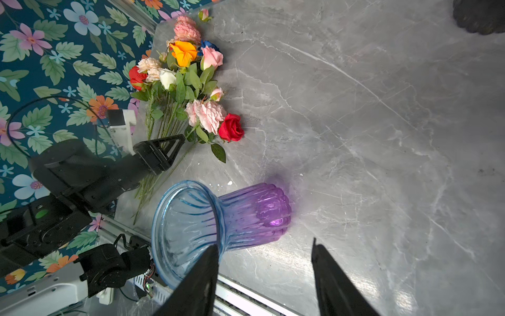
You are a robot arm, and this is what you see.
the red rose at <230, 129> width (mm)	56
distance from camera to the red rose at <230, 129> (mm)	406
